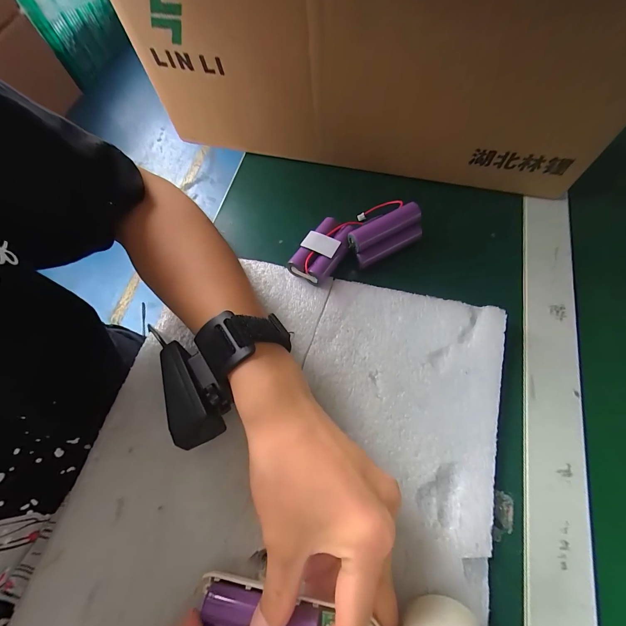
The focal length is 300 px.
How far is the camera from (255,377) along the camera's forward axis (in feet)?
0.566

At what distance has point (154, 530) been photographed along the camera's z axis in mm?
200

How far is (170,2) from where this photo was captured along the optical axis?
0.732 ft

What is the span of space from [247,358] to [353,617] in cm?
13.2

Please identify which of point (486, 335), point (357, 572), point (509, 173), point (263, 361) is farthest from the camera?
point (509, 173)

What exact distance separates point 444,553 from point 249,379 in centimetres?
16.3

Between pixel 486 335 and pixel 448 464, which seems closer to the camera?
pixel 448 464

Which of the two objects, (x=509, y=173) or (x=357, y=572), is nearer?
(x=357, y=572)

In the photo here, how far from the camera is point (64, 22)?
134.6 cm

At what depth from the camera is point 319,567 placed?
0.598 ft

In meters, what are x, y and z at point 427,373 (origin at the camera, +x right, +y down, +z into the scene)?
(0.087, 0.046, 0.228)

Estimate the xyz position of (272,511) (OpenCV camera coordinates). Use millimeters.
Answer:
(-21, 101, 152)

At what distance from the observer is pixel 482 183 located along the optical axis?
0.297 m

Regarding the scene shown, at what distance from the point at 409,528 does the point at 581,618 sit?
11.1 cm

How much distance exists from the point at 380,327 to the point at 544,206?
0.216 metres

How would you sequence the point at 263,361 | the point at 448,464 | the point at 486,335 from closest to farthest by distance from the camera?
1. the point at 263,361
2. the point at 448,464
3. the point at 486,335

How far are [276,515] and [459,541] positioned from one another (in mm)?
125

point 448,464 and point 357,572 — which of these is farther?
point 448,464

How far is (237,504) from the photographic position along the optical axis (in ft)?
0.672

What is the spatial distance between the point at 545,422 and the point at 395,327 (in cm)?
12.7

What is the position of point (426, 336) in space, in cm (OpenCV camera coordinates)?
(9.0, 1.8, 23.7)

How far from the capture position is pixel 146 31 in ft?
0.808

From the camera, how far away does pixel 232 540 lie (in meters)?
0.197
